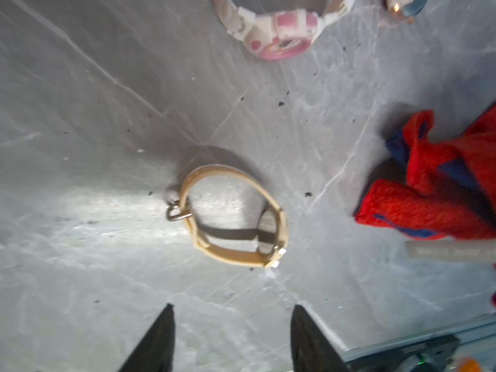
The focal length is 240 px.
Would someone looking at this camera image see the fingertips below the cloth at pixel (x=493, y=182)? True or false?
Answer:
true
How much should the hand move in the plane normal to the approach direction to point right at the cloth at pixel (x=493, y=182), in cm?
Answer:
right: 13.6 cm, then up: 3.3 cm
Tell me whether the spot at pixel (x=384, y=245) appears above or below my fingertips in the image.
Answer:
above
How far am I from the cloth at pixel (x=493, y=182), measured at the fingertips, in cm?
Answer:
14.9 cm
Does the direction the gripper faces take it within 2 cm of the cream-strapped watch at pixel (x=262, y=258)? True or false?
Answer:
false
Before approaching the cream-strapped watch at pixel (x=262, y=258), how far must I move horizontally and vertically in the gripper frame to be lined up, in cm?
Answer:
right: 1.9 cm, then down: 3.0 cm
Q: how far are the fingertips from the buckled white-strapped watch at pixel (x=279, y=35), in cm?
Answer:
11.5 cm
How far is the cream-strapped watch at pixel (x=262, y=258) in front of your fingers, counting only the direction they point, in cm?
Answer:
6.5 cm
